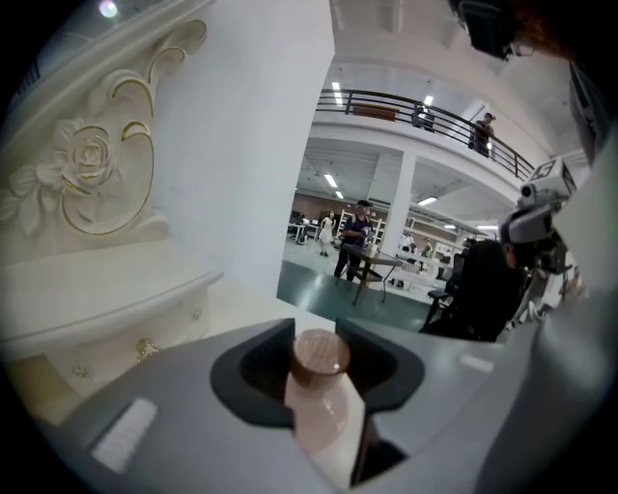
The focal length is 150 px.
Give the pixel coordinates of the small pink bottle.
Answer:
[326, 410]

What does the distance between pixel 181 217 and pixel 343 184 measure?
4.86 m

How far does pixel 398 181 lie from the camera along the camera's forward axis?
6.245 feet

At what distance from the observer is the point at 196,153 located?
188 mm

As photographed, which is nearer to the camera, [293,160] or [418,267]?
[293,160]

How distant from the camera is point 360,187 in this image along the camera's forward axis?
430.5 cm

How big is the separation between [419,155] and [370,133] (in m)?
0.87

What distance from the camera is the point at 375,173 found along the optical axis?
3.10 metres

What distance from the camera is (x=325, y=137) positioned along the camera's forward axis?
84.59 inches

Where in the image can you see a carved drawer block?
[105, 288]

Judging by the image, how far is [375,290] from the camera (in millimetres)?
2225

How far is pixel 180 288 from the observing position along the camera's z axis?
96 mm

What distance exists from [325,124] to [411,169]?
1622 mm

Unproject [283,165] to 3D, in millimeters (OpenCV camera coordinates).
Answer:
(-101, -293, 478)

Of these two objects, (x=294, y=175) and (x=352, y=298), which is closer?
(x=294, y=175)

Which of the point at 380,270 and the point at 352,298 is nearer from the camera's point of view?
the point at 352,298

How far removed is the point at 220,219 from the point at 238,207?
0.06 meters

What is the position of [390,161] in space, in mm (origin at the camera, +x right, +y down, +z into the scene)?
(1501, -1620, 2327)

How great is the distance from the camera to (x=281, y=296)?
157.5cm

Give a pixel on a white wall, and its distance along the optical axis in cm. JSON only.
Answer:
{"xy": [241, 145], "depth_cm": 27.7}
